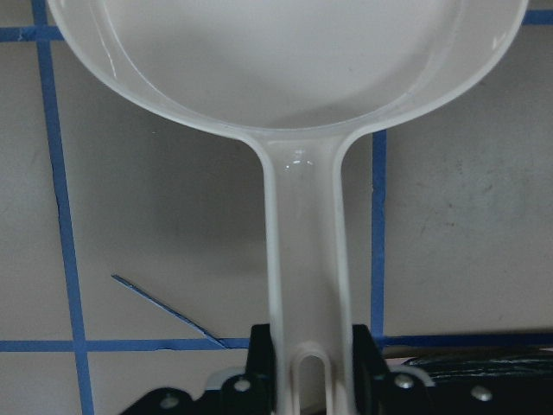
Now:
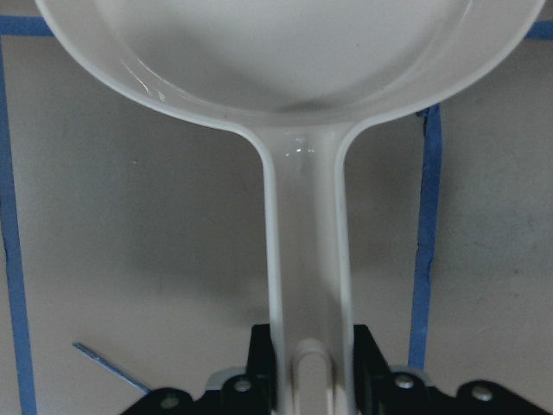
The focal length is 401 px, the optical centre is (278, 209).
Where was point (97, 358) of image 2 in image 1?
[130, 286]
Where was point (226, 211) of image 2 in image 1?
[225, 167]
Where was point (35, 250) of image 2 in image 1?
[80, 203]
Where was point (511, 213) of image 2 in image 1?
[444, 160]
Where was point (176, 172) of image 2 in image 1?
[186, 139]
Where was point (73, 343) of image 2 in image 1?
[112, 275]
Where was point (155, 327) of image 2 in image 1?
[174, 260]
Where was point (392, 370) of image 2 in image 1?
on the gripper
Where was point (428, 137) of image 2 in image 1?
hidden
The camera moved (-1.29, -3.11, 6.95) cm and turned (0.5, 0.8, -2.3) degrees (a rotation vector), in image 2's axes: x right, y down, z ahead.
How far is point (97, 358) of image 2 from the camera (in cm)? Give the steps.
Same point in image 1: (130, 286)
Lens distortion: small
Without the rotation = (130, 286) rotated by (-0.5, -0.8, 2.3) degrees = (120, 284)
Disparity in y = 284 − 358 = -74 px
Pixels from centre = 284 − 209 = 75 px
Depth = (focal length × move down − pixels from centre × move ahead) ÷ disparity = (401 × (-3.11) − 75 × 6.95) ÷ (-74) = (-1247.11 − 521.25) ÷ (-74) = -1768.36 ÷ (-74) = 23.9 cm
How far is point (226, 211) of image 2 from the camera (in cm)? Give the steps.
Same point in image 1: (225, 167)
Lens distortion: small
Without the rotation = (225, 167) rotated by (-0.5, -0.8, 2.3) degrees = (221, 168)
Disparity in y = 168 − 211 = -43 px
Pixels from centre = 168 − 209 = -41 px
Depth = (focal length × move down − pixels from centre × move ahead) ÷ disparity = (401 × (-3.11) − (-41) × 6.95) ÷ (-43) = (-1247.11 − (-284.95)) ÷ (-43) = -962.16 ÷ (-43) = 22.4 cm
